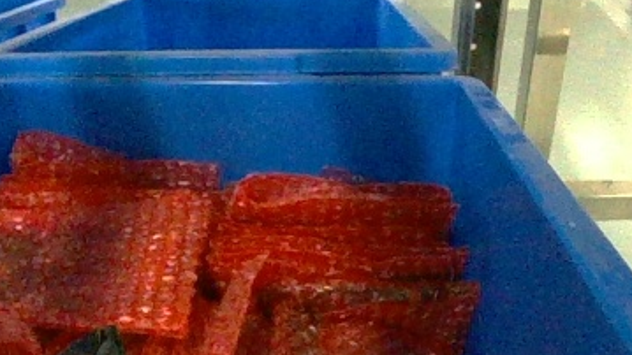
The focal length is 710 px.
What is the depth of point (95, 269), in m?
0.375
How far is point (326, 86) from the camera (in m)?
0.487
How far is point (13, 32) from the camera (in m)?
0.770
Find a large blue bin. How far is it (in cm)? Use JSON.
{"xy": [361, 32], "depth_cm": 94.3}
